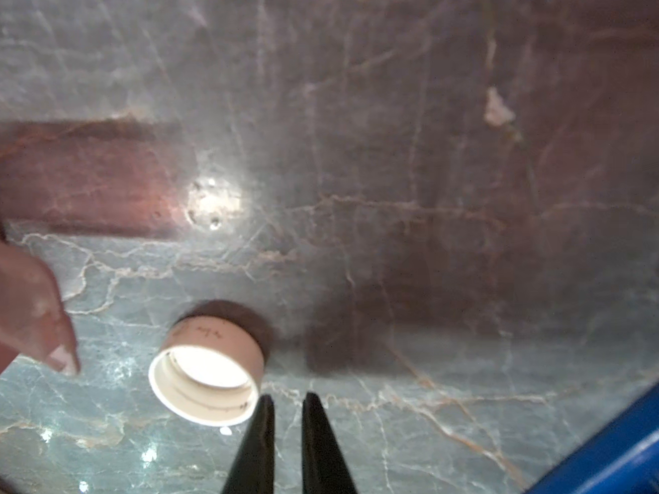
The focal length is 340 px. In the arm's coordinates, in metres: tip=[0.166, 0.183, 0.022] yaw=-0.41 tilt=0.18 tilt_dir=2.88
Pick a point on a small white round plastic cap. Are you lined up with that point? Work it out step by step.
Small white round plastic cap: pixel (206, 367)
Spot straight below the gripper: (287, 374)
Gap right in the picture ≈ -0.025 m
Gap up in the picture ≈ 0.002 m
Picture right, in the arm's axes = (cos(yaw), sin(yaw)) = (cos(-0.41), sin(-0.41)) = (0.917, -0.399)
Picture up, in the arm's axes = (-sin(yaw), cos(yaw)) = (0.399, 0.917)
Move = gap right · picture right + gap up · picture up = -0.025 · (0.917, -0.399) + 0.002 · (0.399, 0.917) = (-0.022, 0.012) m
Goal = tip + move = (0.166, 0.183) + (-0.022, 0.012) = (0.144, 0.195) m
Distance to move = √((-0.022)² + 0.012²) = 0.025 m
Lined up (within 0.02 m)? 0.025 ≥ 0.02, so no
